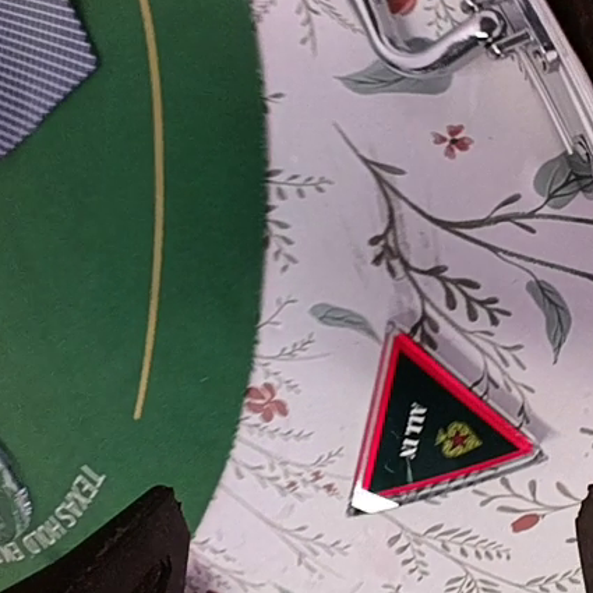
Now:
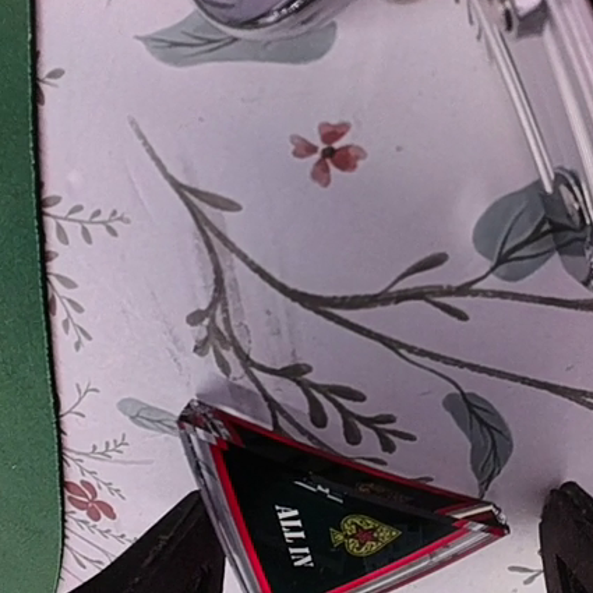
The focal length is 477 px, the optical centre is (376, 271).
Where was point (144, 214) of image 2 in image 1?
[343, 178]
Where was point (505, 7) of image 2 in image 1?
[542, 60]
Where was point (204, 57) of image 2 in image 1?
[379, 90]
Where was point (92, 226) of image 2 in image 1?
[305, 187]
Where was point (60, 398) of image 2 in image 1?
[261, 313]
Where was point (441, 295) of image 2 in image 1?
[519, 218]
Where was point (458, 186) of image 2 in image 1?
[522, 157]
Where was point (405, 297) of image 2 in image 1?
[499, 220]
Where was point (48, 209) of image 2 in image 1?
[271, 178]
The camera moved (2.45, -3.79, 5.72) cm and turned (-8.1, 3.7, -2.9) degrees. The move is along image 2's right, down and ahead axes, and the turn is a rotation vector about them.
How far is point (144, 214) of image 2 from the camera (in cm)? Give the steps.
Same point in image 1: (343, 178)
Lens distortion: too large to triangulate
Depth ~ 7.8 cm
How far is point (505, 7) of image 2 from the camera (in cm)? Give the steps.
Same point in image 1: (542, 60)
Lens distortion: too large to triangulate
Depth ~ 4.5 cm
